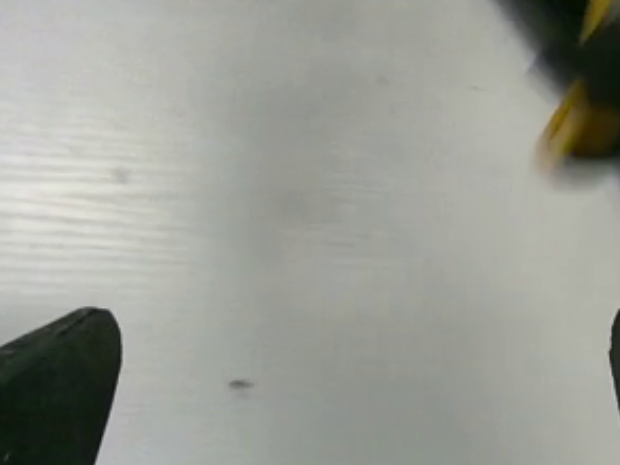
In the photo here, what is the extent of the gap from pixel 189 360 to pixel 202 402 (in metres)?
0.020

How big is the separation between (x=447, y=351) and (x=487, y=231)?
71 mm

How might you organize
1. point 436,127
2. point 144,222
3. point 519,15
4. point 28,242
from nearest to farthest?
point 28,242, point 144,222, point 436,127, point 519,15

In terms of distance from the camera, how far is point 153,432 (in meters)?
0.365

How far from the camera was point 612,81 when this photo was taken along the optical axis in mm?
265

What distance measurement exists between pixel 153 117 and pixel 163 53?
0.028m

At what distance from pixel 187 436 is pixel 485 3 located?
28.0 centimetres

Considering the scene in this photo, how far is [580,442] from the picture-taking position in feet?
1.619

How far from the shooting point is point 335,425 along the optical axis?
409 mm

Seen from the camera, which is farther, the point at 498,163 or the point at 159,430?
the point at 498,163

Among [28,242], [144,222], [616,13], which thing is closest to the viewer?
[616,13]

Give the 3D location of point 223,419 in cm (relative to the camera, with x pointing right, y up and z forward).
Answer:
(-3.9, -8.5, 38.1)

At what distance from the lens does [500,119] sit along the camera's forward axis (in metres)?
0.461

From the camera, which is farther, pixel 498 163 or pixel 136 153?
pixel 498 163

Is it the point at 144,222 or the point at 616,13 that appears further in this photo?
the point at 144,222

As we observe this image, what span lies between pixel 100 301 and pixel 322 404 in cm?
12.0

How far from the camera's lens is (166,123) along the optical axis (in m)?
0.368

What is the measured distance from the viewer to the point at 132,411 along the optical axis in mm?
361

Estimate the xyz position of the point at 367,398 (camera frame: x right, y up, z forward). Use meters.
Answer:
(0.029, -0.084, 0.418)

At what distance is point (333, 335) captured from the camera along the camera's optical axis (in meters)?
0.409

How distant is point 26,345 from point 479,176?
0.357 meters

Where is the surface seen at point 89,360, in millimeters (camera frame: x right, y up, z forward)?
(-36, -21, 142)

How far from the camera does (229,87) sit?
38.2 cm
